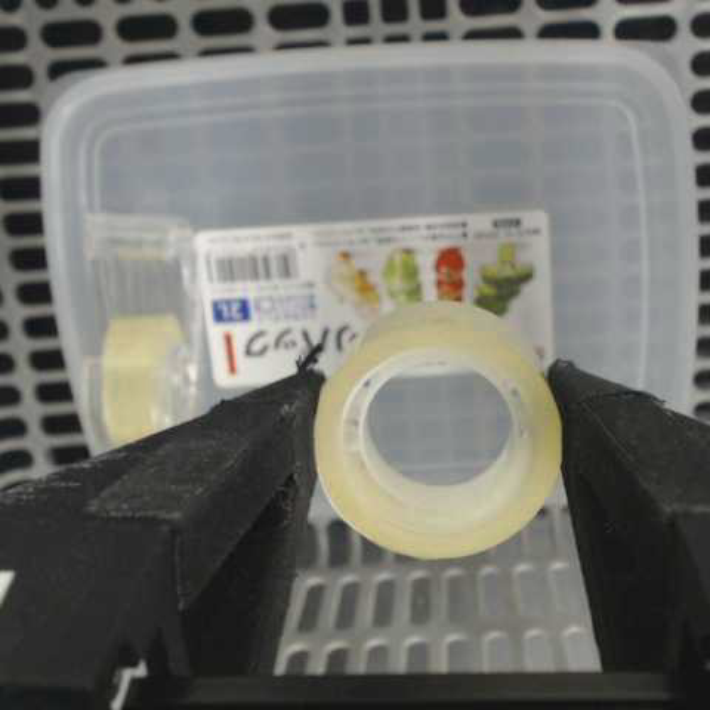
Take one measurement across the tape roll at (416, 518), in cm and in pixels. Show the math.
Real span ~ 3.9 cm
Edges: (315, 430), (559, 430)
Span in pixels = 559 - 315 = 244 px
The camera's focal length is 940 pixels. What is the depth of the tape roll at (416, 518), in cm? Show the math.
Distance from the camera = focal length * real span / span in pixels = 940 * 3.9 / 244 = 15.0 cm
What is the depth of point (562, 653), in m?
0.341
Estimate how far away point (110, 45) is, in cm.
34.2
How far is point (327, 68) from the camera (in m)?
0.290
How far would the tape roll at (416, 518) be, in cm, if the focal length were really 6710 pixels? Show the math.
Distance from the camera = focal length * real span / span in pixels = 6710 * 3.9 / 244 = 107.2 cm
